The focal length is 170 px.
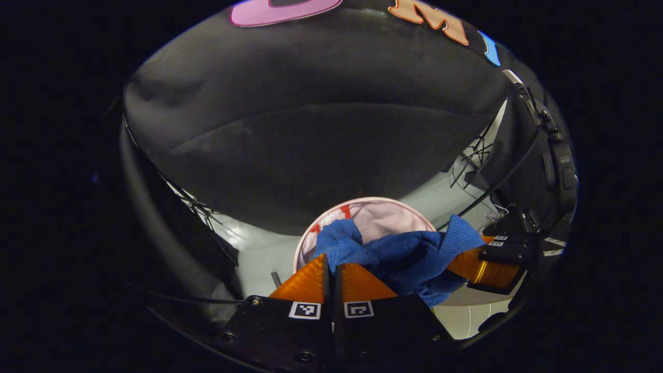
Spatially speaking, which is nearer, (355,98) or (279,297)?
(279,297)

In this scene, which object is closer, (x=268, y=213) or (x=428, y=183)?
(x=268, y=213)

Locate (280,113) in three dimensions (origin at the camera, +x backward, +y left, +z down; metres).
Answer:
(-0.313, 0.110, -0.188)

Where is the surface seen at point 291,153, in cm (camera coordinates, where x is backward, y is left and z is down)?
(-41.4, 10.4, -10.8)

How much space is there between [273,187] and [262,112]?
0.271 meters

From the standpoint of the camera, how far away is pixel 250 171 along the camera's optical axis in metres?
0.420

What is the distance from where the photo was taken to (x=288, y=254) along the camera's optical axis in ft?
2.417

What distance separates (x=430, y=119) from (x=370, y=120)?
0.189 m

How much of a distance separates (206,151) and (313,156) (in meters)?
0.293

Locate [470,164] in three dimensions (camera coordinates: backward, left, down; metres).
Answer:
(-0.992, -1.132, -0.238)

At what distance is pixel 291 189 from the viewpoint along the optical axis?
52.2 centimetres

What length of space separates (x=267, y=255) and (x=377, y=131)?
78.7cm

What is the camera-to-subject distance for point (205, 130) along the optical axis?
278 mm

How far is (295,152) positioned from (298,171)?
7.4 centimetres

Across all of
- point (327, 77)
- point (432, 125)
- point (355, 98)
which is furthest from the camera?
point (432, 125)

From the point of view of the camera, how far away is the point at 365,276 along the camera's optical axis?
0.106m

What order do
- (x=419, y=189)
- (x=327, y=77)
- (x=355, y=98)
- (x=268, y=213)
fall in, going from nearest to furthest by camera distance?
(x=327, y=77) → (x=355, y=98) → (x=268, y=213) → (x=419, y=189)

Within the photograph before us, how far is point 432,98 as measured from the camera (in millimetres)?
321

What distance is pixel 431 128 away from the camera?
1.331 ft

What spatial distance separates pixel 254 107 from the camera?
28.1cm

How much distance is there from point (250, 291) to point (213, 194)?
59.2 cm

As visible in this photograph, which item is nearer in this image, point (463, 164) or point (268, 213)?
point (268, 213)

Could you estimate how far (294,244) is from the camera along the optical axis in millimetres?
767
